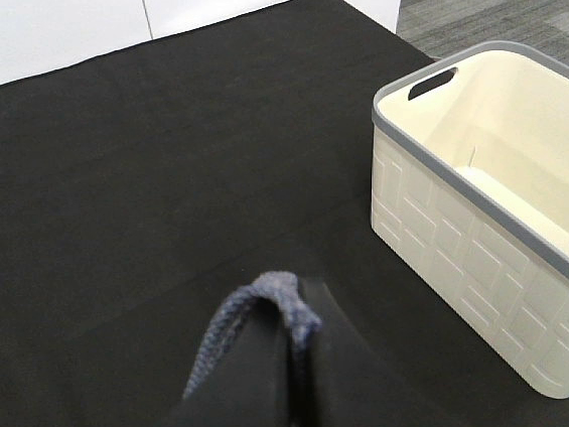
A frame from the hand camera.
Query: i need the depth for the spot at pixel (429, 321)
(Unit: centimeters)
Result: That's 60.6 cm.
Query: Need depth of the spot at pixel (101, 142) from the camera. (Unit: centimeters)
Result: About 83.3 cm from the camera.
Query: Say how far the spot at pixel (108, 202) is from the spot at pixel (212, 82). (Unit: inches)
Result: About 13.1 in.
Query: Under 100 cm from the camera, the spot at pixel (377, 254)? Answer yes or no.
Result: Yes.
